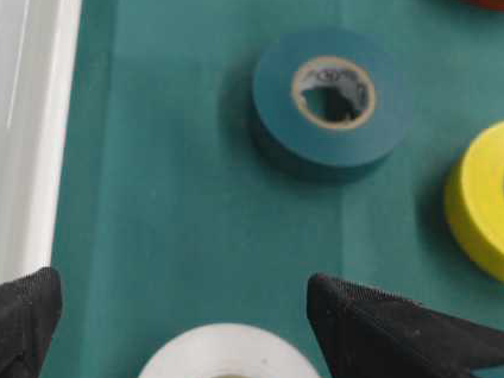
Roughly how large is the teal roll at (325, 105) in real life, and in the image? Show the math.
Actual size ≈ 7.0 cm
Edge pixels: (253, 105), (410, 105)
Apparent size = 410 − 253 = 157 px
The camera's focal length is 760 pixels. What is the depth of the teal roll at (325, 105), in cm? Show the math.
Depth = focal length × actual size ÷ apparent size = 760 × 7.0 ÷ 157 = 33.9 cm
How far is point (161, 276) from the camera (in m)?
0.307
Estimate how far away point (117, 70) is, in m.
0.340
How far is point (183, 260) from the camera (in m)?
0.311
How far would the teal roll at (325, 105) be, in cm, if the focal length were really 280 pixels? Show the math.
Depth = focal length × actual size ÷ apparent size = 280 × 7.0 ÷ 157 = 12.5 cm
